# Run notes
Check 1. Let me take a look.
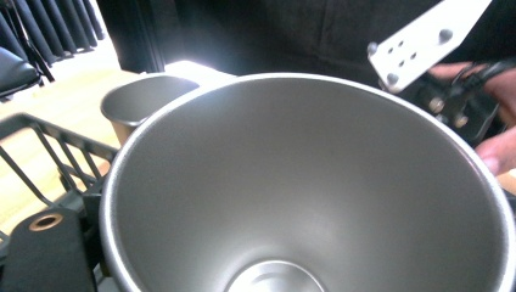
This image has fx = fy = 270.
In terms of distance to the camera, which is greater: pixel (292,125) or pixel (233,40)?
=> pixel (233,40)
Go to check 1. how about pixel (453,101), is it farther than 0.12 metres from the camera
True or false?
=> True
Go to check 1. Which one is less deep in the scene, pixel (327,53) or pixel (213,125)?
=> pixel (213,125)
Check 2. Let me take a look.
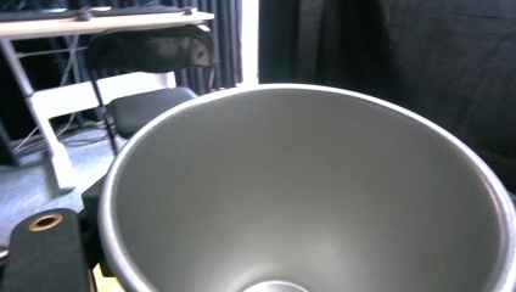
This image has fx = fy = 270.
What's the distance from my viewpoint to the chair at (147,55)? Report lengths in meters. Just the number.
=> 0.875
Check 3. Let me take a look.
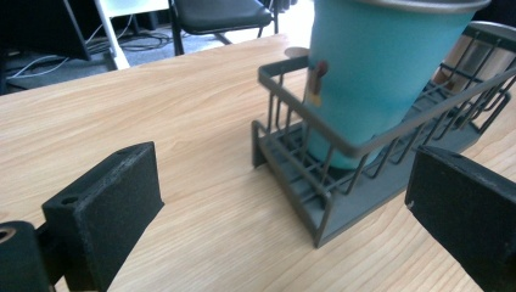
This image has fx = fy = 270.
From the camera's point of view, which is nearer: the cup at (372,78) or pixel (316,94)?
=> cup at (372,78)
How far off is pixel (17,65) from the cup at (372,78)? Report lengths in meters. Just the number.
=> 2.081
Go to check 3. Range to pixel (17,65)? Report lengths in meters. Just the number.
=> 1.540
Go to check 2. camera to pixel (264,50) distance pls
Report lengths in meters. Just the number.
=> 1.375
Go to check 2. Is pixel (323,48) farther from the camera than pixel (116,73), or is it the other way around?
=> pixel (116,73)
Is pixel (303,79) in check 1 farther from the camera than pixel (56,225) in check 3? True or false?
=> True
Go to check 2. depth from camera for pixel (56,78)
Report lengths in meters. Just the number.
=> 1.534
